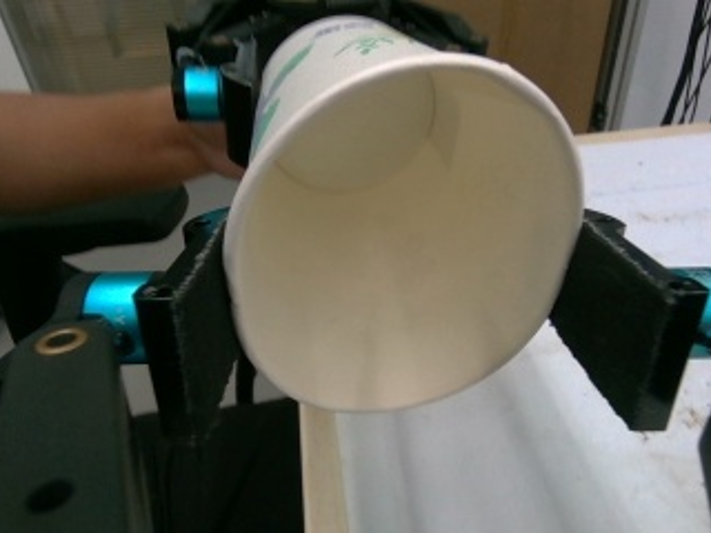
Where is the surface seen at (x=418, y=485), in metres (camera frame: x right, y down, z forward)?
(0.028, 0.097, 0.212)

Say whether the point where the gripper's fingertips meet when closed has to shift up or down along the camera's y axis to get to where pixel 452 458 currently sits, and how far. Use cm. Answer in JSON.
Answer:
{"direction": "down", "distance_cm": 8.3}

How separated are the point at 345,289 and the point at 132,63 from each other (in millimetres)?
2149

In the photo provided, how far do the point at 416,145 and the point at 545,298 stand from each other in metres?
0.060

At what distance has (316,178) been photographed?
5.60 inches

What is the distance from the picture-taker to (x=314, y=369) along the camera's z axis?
103 millimetres

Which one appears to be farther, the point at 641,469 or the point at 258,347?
the point at 641,469

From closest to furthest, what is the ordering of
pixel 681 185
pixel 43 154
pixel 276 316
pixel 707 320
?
pixel 707 320 → pixel 276 316 → pixel 43 154 → pixel 681 185

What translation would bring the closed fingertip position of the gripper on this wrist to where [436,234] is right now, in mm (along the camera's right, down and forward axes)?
(13, -15, 21)

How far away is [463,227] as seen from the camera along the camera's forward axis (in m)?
0.124

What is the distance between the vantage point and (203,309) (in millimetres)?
76

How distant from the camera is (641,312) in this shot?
0.242 ft

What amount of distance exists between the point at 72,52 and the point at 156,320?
87.17 inches

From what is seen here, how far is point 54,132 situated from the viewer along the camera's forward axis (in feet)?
1.008

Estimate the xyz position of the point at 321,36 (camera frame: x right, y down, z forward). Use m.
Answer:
(-0.009, -0.061, 0.127)

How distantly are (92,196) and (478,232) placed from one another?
0.301 m

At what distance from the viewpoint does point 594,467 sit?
0.699ft

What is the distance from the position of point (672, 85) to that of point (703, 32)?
0.741m

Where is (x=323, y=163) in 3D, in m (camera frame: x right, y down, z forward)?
(-0.009, -0.030, 0.138)

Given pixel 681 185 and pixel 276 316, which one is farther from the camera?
pixel 681 185

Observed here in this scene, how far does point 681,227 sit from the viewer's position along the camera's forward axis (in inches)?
15.27

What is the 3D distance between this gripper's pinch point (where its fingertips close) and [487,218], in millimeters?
28

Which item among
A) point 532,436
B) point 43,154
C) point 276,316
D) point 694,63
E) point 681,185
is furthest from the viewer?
point 694,63

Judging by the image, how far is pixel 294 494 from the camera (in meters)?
0.274

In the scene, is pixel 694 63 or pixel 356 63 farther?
pixel 694 63

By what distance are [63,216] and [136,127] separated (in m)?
0.141

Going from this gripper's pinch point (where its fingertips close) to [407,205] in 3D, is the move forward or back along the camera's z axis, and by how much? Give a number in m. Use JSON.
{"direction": "forward", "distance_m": 0.030}
